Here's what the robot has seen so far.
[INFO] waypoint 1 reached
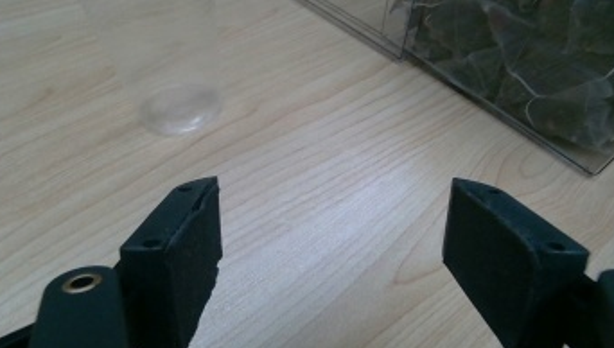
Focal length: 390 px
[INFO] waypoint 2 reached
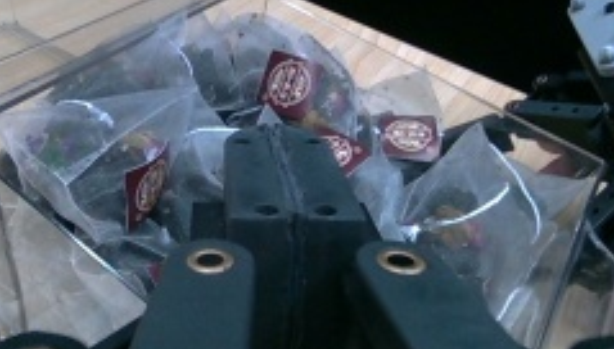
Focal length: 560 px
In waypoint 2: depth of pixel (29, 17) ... 32.6 cm.
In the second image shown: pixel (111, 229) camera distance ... 13.6 cm.
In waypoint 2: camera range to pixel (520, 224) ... 17.7 cm.
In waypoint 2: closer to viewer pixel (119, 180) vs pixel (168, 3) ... Pixel (119, 180).
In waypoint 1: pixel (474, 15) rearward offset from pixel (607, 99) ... 3.1 cm.
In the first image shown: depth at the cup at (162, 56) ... 17.7 cm.
